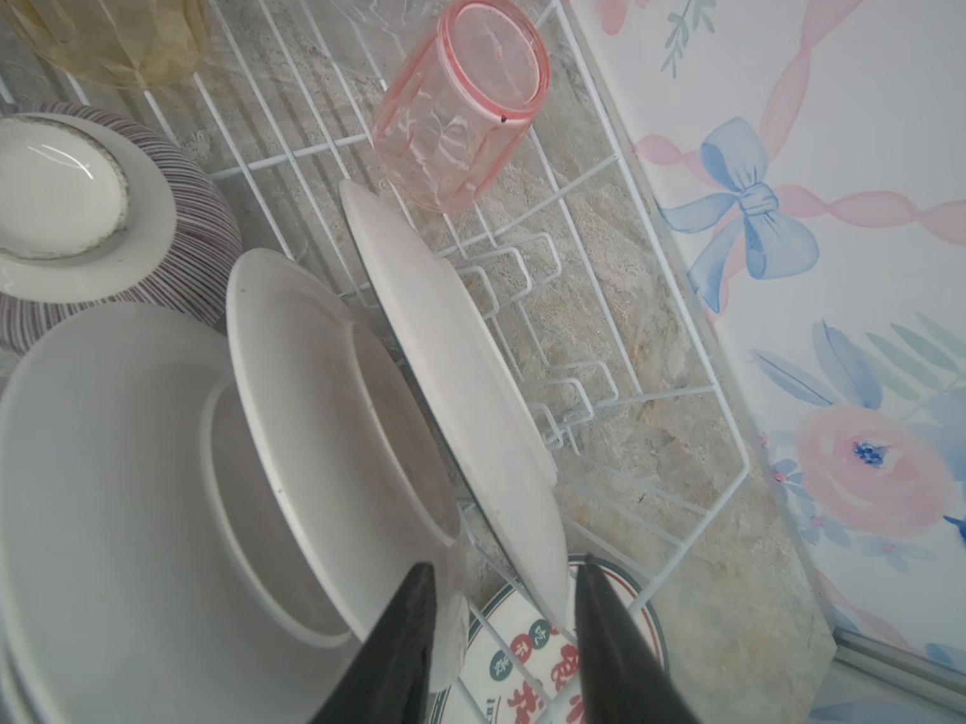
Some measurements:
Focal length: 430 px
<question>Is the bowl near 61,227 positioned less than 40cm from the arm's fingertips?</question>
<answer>Yes.</answer>
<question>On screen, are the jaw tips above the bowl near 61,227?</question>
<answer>No.</answer>
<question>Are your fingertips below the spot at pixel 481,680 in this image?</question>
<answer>No.</answer>
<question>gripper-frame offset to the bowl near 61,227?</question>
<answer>15.8cm to the left, 5.4cm up and 9.5cm forward.</answer>
